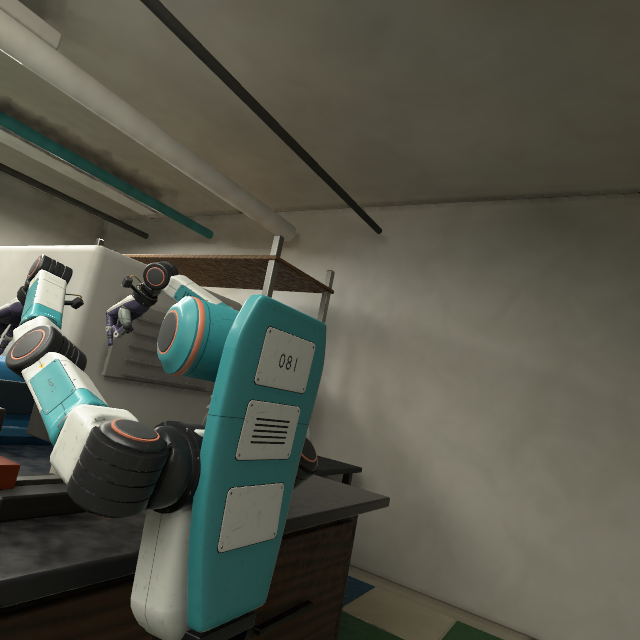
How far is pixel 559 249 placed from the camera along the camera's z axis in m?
3.631

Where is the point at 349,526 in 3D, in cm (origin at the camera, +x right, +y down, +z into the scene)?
(13.8, 96.9, 220.9)

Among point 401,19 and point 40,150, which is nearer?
point 401,19

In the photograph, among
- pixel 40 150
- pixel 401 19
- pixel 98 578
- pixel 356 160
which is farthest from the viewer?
pixel 40 150

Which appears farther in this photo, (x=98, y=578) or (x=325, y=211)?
(x=325, y=211)

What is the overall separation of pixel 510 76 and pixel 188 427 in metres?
2.716

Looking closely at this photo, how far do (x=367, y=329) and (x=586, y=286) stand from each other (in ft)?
5.809

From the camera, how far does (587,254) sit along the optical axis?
3524 millimetres

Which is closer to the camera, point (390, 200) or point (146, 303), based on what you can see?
point (146, 303)

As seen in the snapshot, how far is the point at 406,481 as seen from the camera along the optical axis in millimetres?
3796

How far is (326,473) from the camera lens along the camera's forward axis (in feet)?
10.663

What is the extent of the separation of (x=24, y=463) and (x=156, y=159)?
350.3 cm

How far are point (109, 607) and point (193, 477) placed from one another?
74.6cm

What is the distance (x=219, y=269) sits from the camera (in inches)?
159.20

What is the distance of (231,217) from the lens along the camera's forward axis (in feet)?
18.131

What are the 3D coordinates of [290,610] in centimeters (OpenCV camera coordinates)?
(-11.2, 110.5, 179.0)

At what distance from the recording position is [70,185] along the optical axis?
5.649 meters

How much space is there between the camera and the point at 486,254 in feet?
12.817

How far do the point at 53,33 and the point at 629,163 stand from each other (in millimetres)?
3680

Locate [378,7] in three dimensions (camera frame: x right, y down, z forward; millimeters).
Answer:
(286, -1530, 2304)

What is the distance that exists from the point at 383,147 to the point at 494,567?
315.1 cm

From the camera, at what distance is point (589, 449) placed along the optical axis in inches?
127.13

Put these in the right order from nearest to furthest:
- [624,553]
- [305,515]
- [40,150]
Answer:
[305,515], [624,553], [40,150]
